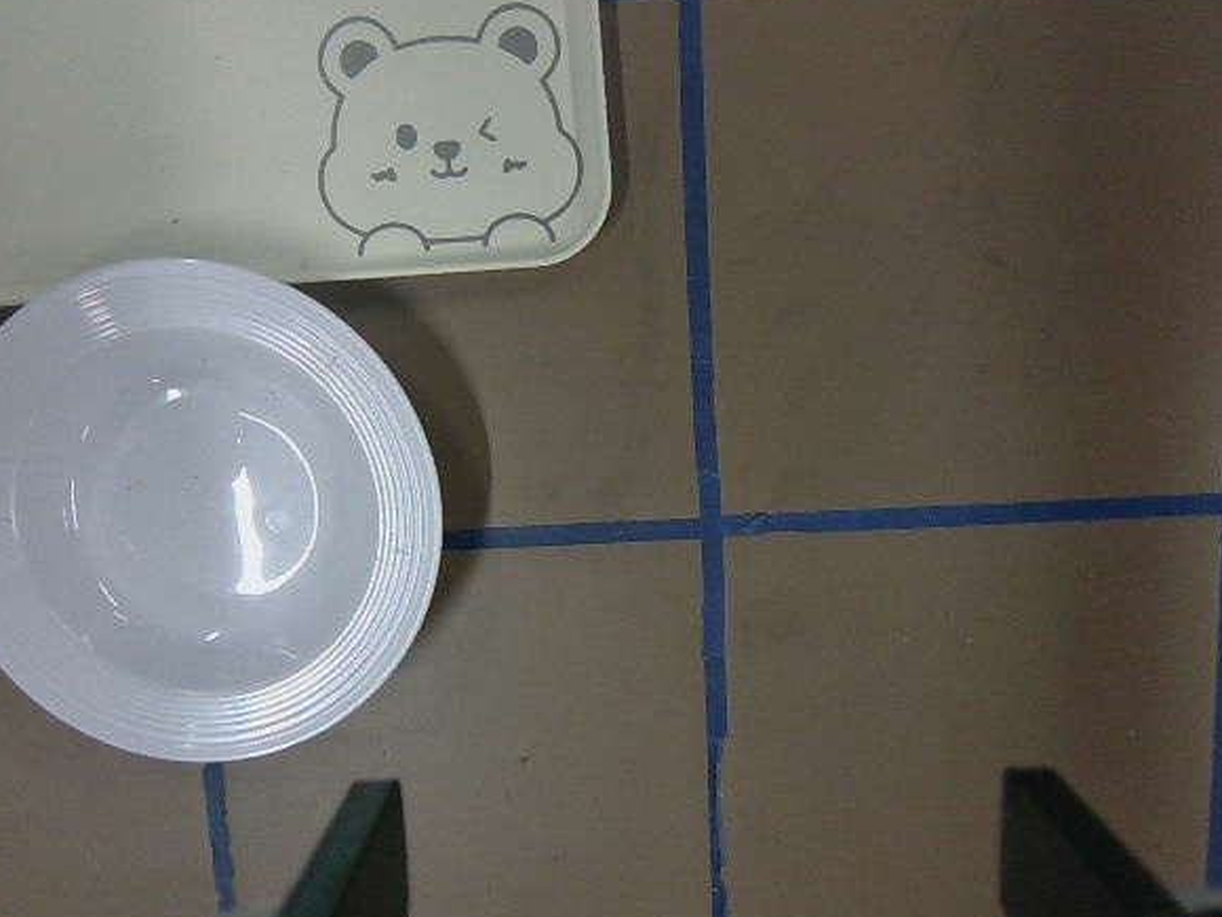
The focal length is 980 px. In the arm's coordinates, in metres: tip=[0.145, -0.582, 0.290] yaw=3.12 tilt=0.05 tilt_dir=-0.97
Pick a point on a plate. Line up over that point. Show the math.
Plate: pixel (194, 504)
Spot straight below the gripper: (669, 521)
Error right in the picture ≈ -0.217 m
Error up in the picture ≈ 0.014 m
Picture right, in the arm's axes = (cos(yaw), sin(yaw)) = (cos(3.12), sin(3.12)) = (-1.000, 0.022)
Picture up, in the arm's axes = (-sin(yaw), cos(yaw)) = (-0.022, -1.000)
Move = error right * picture right + error up * picture up = -0.217 * (-1.000, 0.022) + 0.014 * (-0.022, -1.000) = (0.217, -0.019) m
Goal = tip + move = (0.145, -0.582) + (0.217, -0.019) = (0.362, -0.601) m
Distance to move = sqrt(0.217^2 + (-0.019)^2) = 0.218 m
Already lined up (within 0.02 m)? 0.218 >= 0.02, so no
